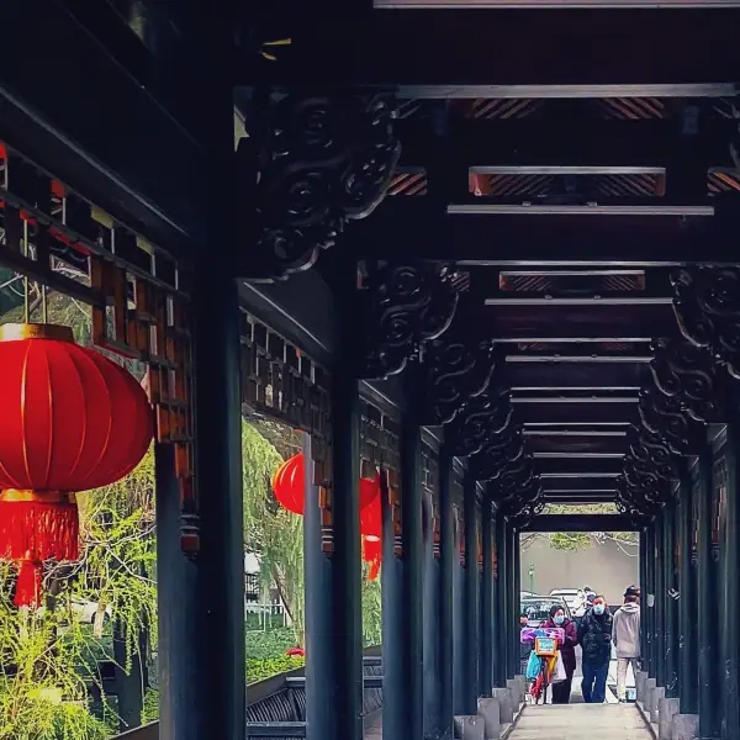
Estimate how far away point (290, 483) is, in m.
7.707
